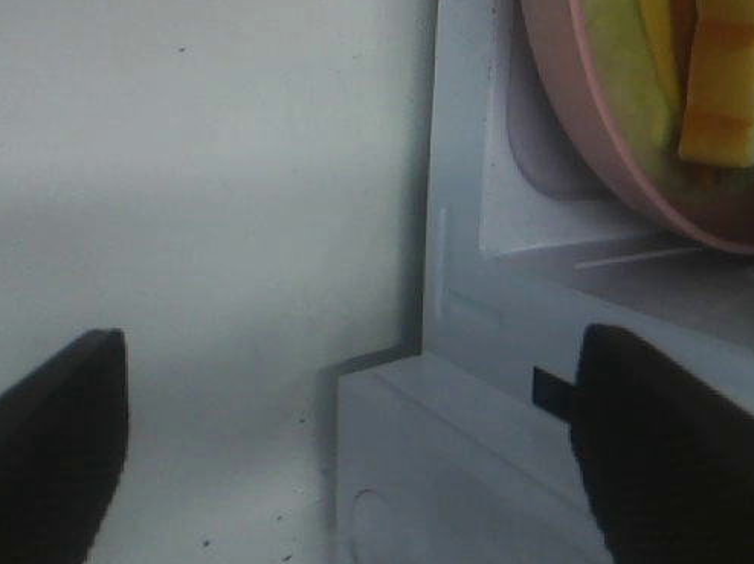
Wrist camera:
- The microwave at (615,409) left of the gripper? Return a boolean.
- false
